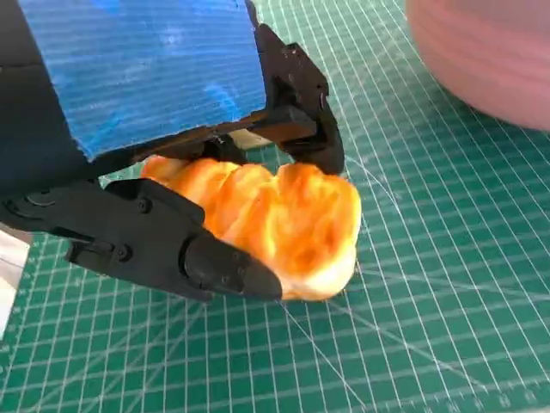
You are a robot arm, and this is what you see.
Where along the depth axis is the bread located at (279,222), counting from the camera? 13.2 centimeters
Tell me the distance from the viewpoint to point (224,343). 14.8 centimeters
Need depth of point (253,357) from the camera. 14.3 centimeters
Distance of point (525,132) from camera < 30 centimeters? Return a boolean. true
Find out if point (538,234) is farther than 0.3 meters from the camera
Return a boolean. false
